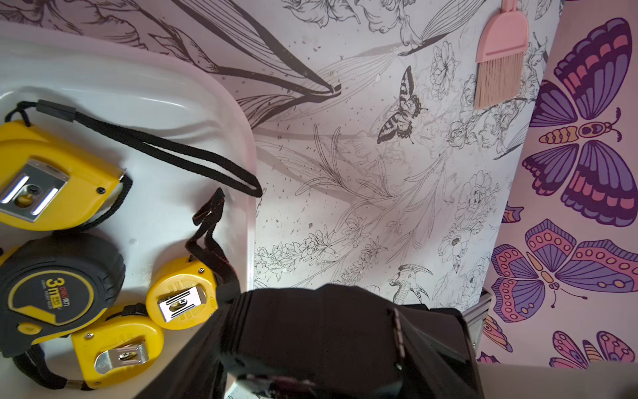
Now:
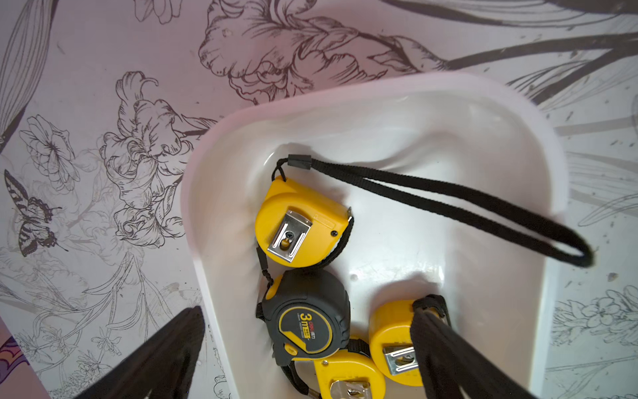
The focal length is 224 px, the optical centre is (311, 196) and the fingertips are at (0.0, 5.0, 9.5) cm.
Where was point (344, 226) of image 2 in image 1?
[114, 184]
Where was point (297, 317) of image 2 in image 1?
[42, 284]
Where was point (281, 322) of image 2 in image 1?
[12, 296]
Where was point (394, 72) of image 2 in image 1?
[175, 58]
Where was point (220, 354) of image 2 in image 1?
out of view
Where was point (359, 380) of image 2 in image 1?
[133, 342]
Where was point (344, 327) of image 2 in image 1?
[109, 283]
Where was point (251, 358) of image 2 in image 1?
out of view
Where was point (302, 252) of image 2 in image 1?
[54, 211]
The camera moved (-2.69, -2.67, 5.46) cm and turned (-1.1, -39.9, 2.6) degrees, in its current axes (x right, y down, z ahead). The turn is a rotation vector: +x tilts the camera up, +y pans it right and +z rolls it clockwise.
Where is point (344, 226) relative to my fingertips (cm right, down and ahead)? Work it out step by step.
Match in image 1: (114, 184)
Lens distortion: small, but non-square pixels can throw off triangulation
Depth by eye ≈ 14.5 cm
Right of the camera = (x - centre x) * depth / focal length = (344 - 311) * 14.5 / 224 = 2.1 cm
Down from the camera = (y - centre y) * depth / focal length = (226 - 196) * 14.5 / 224 = 1.9 cm
From the fingertips = (right, down, depth) - fingertips = (2.1, 1.9, 14.5) - (0.0, 5.0, 9.5) = (2.1, -3.1, 5.0) cm
Between the fingers? no
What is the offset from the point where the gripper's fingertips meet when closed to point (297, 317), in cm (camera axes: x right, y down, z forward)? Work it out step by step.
Match in image 1: (42, 284)
Lens distortion: small
With the camera's turn undone = (42, 284) rotated by (1.1, 39.9, -2.6) degrees = (273, 255)
Shift in y = 255 - 317 = -62 px
Pixels from centre = 255 - 196 = 59 px
Depth = (focal length * move down - pixels from centre * move ahead) / shift = (224 * (-2.67) - 59 * 5.46) / (-62) = (-598.08 - 322.14) / (-62) = -920.22 / (-62) = 14.8 cm
Right of the camera ≈ -0.9 cm
Down from the camera ≈ 7.5 cm
From the fingertips = (right, down, depth) - fingertips = (-0.9, 7.5, 14.8) - (0.0, 5.0, 9.5) = (-0.9, 2.5, 5.3) cm
Between the fingers? no
